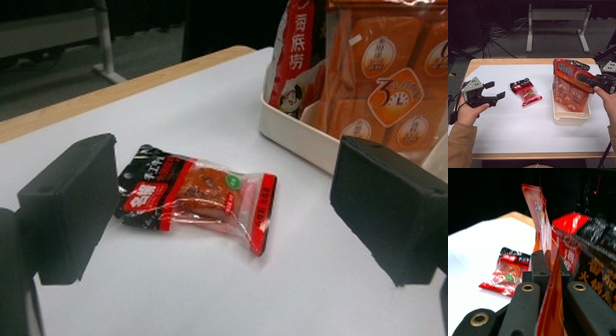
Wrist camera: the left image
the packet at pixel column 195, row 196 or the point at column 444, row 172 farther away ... the point at column 444, row 172
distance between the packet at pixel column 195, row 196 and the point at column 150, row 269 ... 7.4 cm
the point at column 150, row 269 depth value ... 24.3 cm
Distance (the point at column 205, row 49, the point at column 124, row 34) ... 109.5 cm
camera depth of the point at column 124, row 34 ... 228.8 cm
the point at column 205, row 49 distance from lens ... 153.8 cm
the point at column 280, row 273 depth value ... 25.6 cm
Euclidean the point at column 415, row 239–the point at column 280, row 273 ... 19.3 cm
